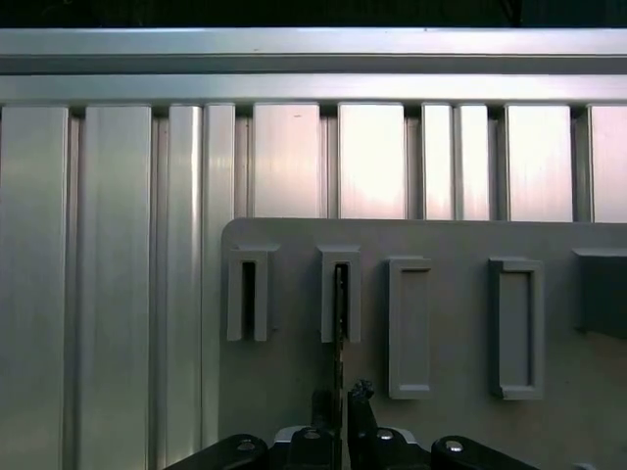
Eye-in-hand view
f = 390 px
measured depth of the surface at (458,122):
18.2 cm
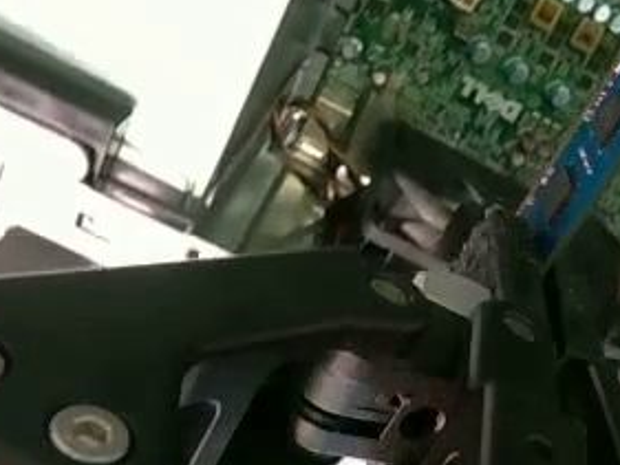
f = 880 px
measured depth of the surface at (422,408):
11.4 cm
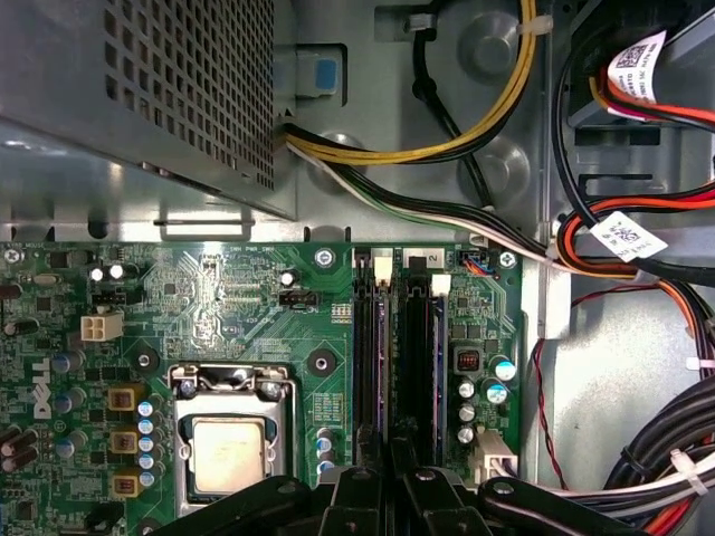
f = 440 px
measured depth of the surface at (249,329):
18.3 cm
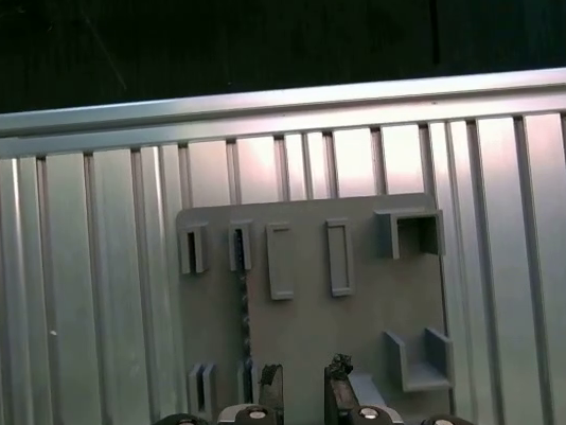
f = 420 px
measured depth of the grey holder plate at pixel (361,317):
33.7 cm
